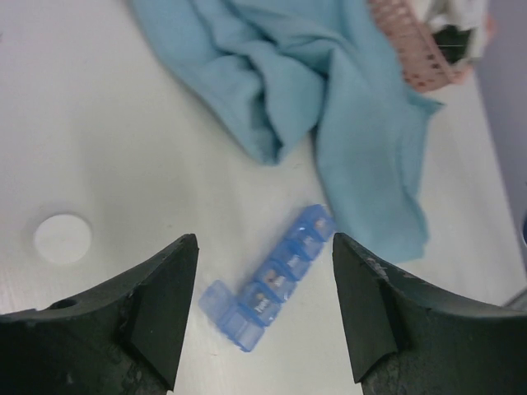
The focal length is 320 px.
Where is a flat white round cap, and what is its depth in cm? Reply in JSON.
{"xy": [62, 239], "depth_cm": 25.5}
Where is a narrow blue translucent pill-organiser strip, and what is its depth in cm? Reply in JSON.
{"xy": [278, 280], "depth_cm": 32.6}
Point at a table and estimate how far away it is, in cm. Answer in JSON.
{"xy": [123, 123], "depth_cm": 29.3}
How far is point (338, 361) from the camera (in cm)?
37.3
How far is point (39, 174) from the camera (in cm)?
25.4
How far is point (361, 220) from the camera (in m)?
0.392
